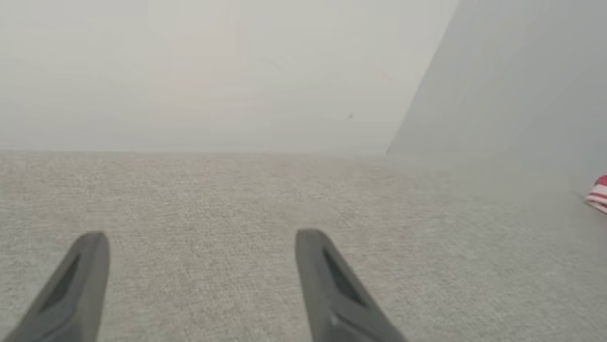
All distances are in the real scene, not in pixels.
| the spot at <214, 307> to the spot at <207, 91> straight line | 0.393 metres |
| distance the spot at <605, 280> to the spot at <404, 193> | 0.143 metres |
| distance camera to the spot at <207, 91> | 0.559 metres |
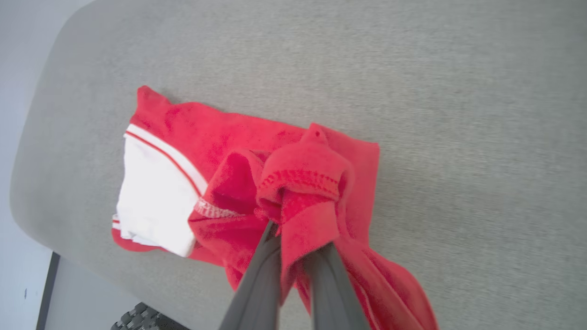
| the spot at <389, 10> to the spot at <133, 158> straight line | 0.315 metres |
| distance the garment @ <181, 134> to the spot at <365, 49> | 0.210 metres |
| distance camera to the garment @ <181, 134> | 0.257 metres |
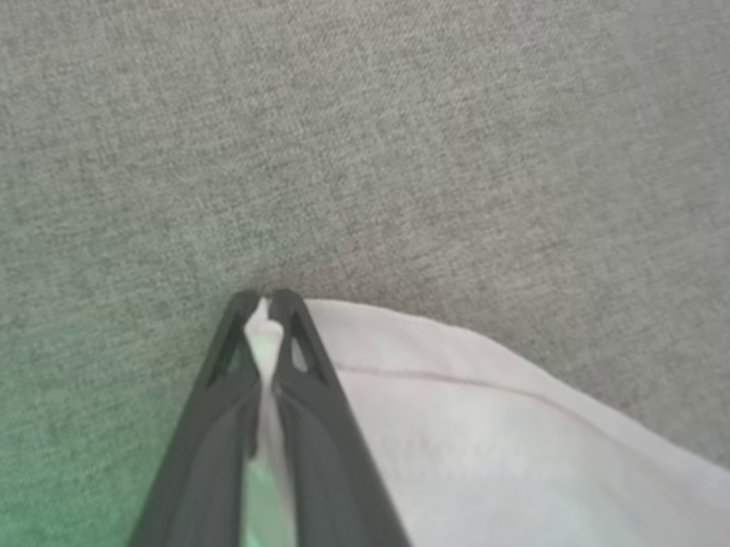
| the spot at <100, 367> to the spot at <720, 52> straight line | 0.150 metres |
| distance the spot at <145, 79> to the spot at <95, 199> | 0.025 metres |
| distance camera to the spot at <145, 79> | 0.089 metres |
